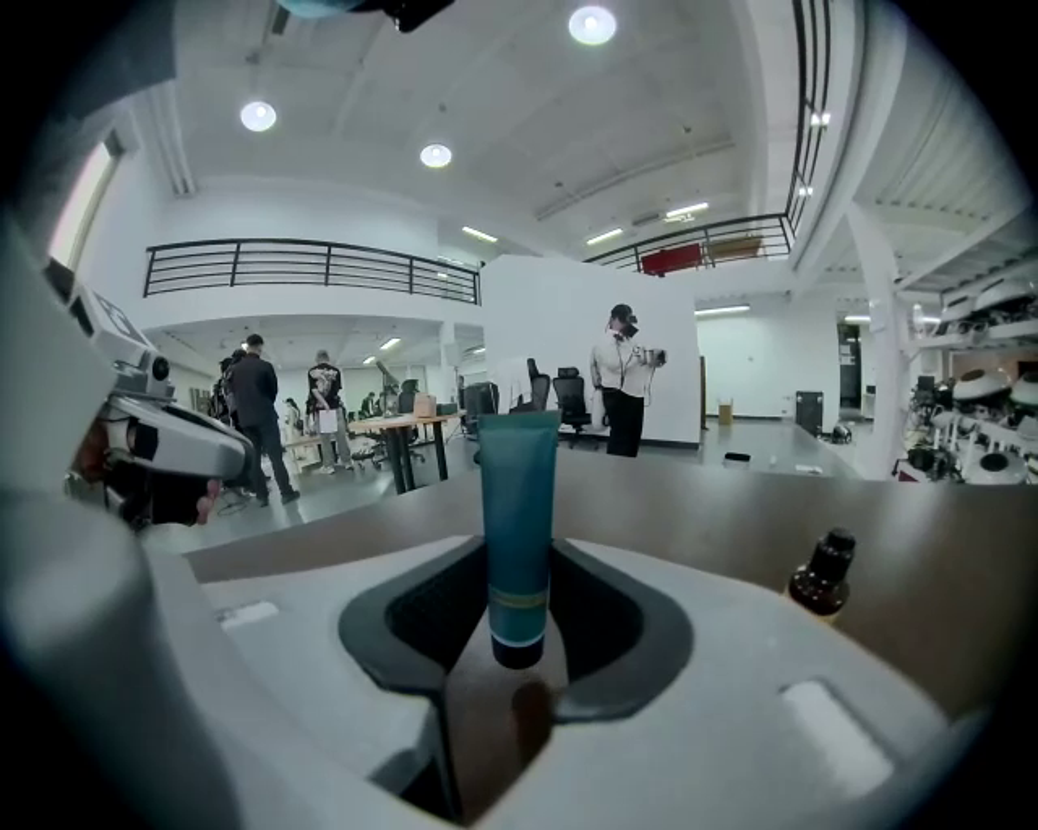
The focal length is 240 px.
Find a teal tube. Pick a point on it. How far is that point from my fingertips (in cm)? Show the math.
Where the fingertips would meet: at (508, 536), depth ≈ 10.7 cm
Teal tube: at (516, 503), depth ≈ 9.1 cm
Ahead = object depth - fingertip depth = 9.1 - 10.7 = -1.6 cm
Right of the fingertips ≈ 0.4 cm
Down from the fingertips ≈ -2.2 cm
Distance = sqrt(ahead^2 + right^2 + down^2) = sqrt((-1.6)^2 + 0.4^2 + (-2.2)^2) = 2.7 cm
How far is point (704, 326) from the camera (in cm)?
415.0
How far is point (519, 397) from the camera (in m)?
1.990
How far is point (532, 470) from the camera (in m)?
0.092
